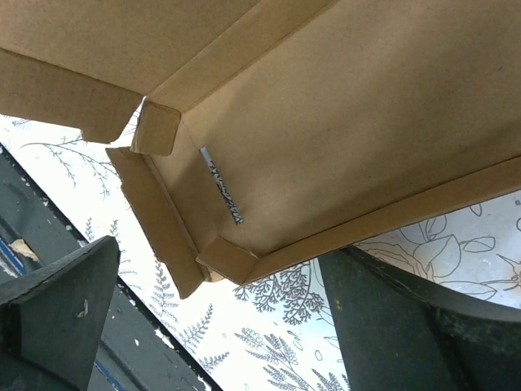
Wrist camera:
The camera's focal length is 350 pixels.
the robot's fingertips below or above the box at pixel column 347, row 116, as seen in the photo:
Below.
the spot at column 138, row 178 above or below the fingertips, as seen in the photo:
Above.
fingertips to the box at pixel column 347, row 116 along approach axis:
0.030 m.
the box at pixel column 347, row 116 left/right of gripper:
Right.
